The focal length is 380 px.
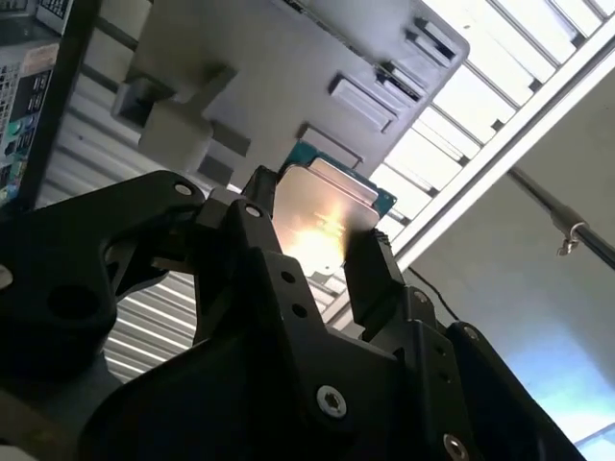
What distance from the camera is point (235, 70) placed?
0.982 ft

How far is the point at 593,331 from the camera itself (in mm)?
1707

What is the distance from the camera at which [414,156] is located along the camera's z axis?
347mm

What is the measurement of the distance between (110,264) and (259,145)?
0.265 m

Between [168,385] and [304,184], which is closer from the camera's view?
[168,385]

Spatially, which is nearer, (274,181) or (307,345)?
(307,345)

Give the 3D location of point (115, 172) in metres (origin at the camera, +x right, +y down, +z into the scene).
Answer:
(-0.179, -0.054, 0.354)

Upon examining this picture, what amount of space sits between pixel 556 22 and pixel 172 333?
49.6 centimetres

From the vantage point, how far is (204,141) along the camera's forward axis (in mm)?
192

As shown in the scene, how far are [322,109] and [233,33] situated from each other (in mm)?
89

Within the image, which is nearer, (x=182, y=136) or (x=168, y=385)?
(x=168, y=385)

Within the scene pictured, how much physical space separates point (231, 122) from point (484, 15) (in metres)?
0.216

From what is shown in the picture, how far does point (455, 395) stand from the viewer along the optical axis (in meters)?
0.079

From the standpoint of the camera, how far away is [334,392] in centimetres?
6.4

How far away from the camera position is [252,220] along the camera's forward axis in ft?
0.342

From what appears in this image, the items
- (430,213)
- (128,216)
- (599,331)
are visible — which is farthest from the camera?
(599,331)

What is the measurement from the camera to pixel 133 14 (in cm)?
28.3

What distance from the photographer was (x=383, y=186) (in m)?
0.364

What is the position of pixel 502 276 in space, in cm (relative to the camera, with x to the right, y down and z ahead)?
(78.6, 18.6, 152.1)

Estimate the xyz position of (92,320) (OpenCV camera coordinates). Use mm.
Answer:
(-34, 14, 60)

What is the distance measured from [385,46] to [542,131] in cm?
16.2

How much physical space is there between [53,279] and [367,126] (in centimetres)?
29.2

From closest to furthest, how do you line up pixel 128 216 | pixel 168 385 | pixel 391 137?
pixel 168 385, pixel 128 216, pixel 391 137
